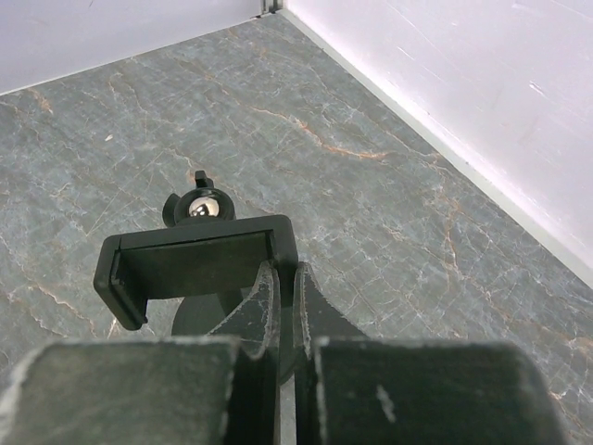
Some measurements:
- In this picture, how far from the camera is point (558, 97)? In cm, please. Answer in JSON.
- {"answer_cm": 32.8}
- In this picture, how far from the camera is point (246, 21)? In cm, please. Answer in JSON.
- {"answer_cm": 58.1}
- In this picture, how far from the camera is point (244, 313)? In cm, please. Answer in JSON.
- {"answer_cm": 9.4}
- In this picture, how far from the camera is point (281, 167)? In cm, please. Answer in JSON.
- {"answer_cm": 41.1}
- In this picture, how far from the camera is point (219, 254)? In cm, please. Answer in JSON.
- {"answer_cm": 14.4}
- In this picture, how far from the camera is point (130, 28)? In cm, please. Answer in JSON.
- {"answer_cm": 55.0}
